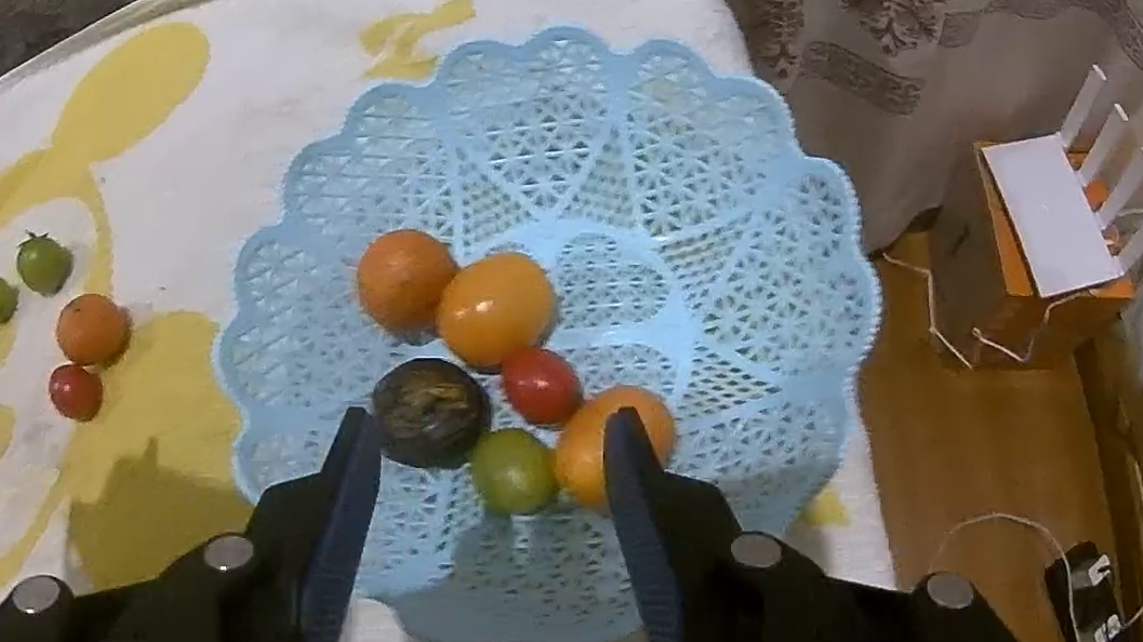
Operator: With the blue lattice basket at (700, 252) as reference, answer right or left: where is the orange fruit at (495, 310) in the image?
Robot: left
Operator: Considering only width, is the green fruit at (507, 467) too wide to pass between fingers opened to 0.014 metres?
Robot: yes
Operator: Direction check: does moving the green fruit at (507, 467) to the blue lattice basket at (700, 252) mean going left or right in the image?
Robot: right
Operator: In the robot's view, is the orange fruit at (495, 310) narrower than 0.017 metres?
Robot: no
